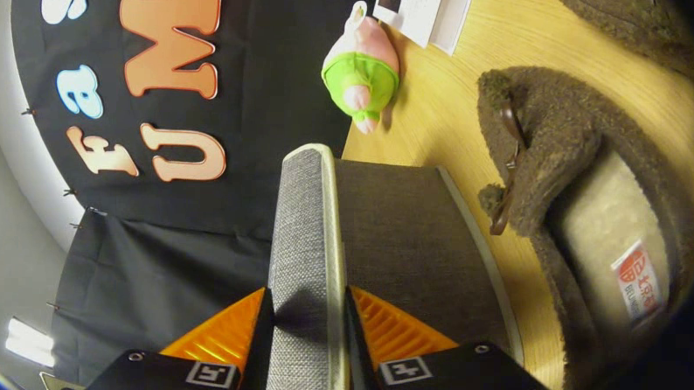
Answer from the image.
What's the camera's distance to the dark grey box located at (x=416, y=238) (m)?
0.21
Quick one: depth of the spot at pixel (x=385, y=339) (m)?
0.10
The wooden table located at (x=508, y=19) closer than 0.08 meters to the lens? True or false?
false
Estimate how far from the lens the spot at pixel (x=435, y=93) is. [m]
0.33
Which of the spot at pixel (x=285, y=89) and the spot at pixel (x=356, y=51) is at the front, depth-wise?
spot at pixel (x=356, y=51)
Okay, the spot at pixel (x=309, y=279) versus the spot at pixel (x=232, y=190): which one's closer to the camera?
spot at pixel (x=309, y=279)
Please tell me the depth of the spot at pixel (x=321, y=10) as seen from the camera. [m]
0.53
